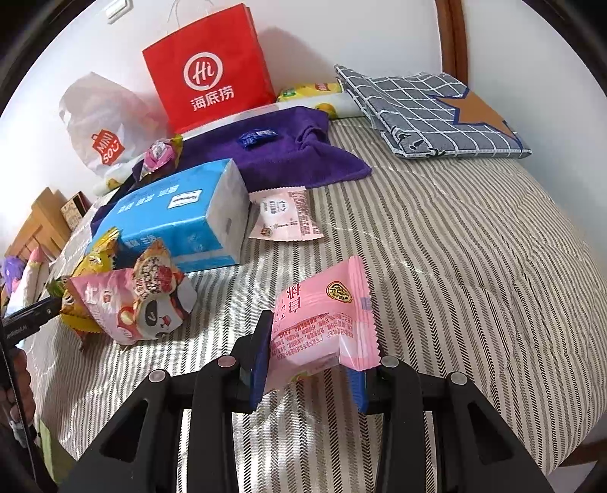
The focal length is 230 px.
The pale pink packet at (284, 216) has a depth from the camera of 0.18 m.
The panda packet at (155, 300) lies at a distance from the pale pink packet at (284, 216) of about 0.11 m.
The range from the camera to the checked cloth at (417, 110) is 0.28 m.
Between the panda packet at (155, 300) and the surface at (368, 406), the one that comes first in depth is the surface at (368, 406).
